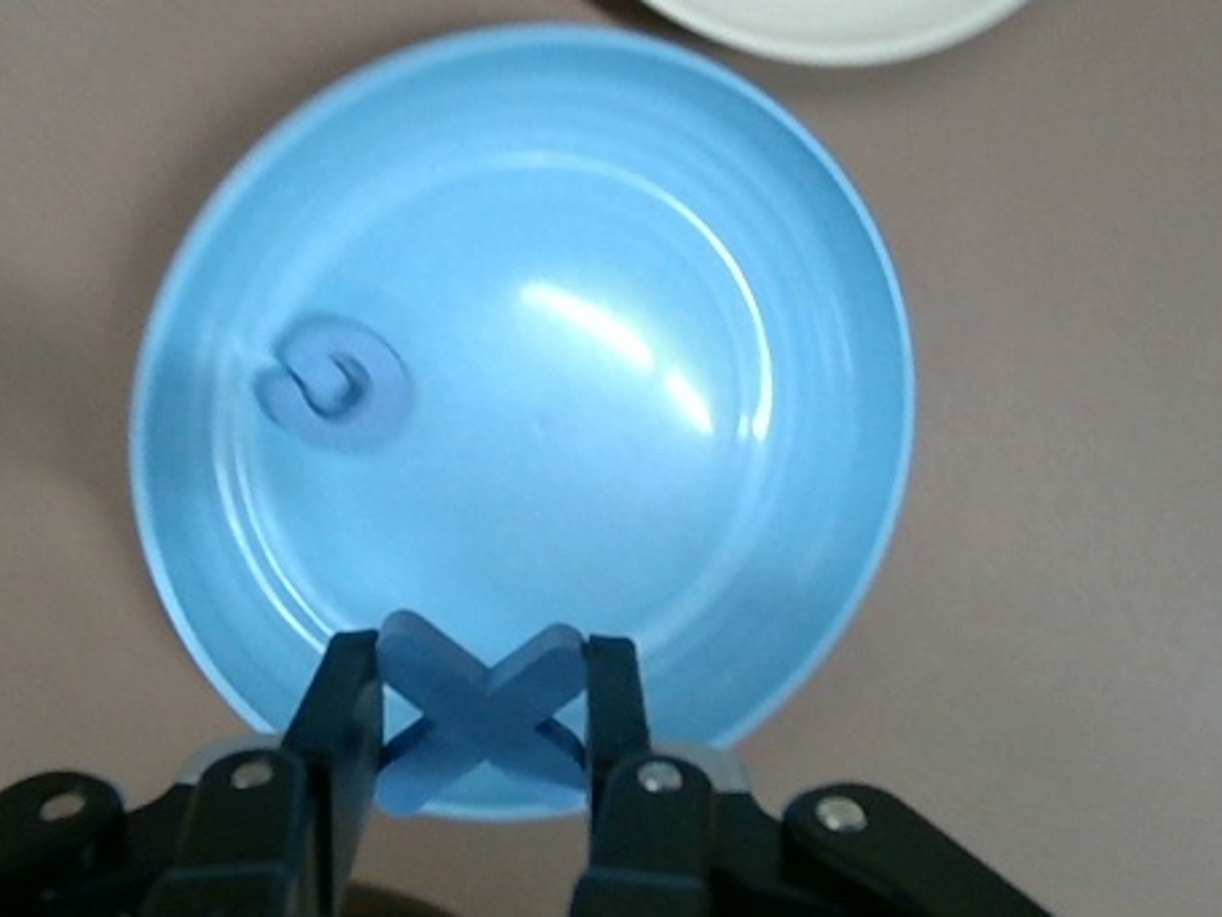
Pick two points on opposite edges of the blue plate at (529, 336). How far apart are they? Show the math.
True size ~ 19.4 cm
Opposite edges: (139, 367), (913, 394)
Size in pixels = sqrt((913 - 139)**2 + (394 - 367)**2) = 774 px
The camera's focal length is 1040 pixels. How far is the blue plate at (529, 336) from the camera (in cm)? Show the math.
Distance = focal length * true size / size in pixels = 1040 * 19.4 / 774 = 26.1 cm
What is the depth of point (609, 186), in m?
0.267
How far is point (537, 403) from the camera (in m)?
0.273
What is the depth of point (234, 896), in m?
0.089
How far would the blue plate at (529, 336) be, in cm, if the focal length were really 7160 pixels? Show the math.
Distance = focal length * true size / size in pixels = 7160 * 19.4 / 774 = 179.5 cm
